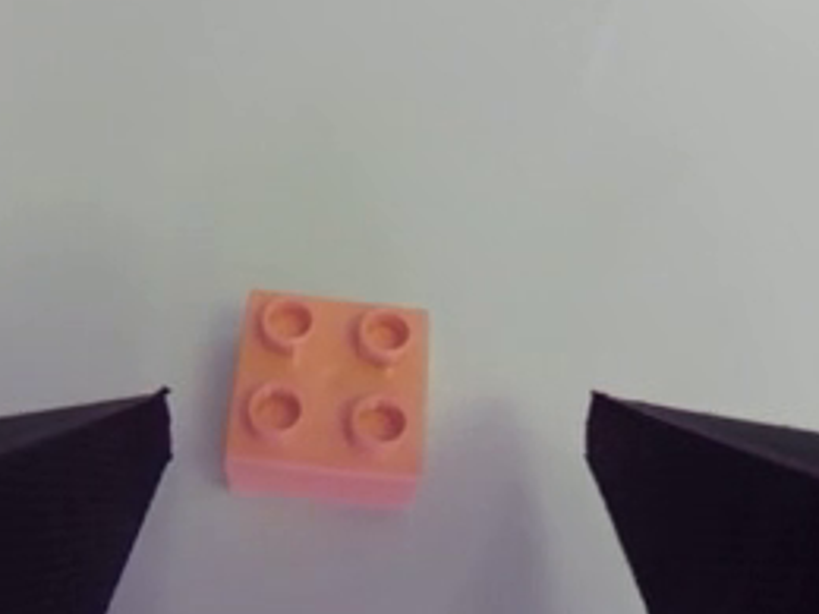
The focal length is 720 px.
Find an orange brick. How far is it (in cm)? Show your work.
Location: (326, 398)
Edges: (230, 387), (427, 411)
Size in pixels = sqrt((427 - 230)^2 + (411 - 387)^2) = 198 px
True size ≈ 3.2 cm
Depth = focal length * true size / size in pixels = 720 * 3.2 / 198 = 11.6 cm
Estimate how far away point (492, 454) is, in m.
0.130
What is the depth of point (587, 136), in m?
0.186
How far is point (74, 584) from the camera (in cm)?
7.1
